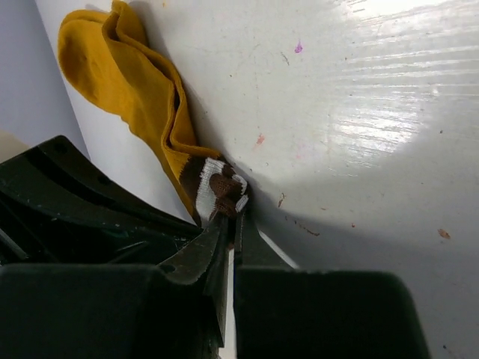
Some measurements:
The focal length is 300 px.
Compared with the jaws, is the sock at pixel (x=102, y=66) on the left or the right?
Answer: left
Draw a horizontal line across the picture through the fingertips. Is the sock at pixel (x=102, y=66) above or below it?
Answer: above
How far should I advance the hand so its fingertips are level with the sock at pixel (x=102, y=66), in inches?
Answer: 6.1
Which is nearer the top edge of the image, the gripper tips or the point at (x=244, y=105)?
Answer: the point at (x=244, y=105)
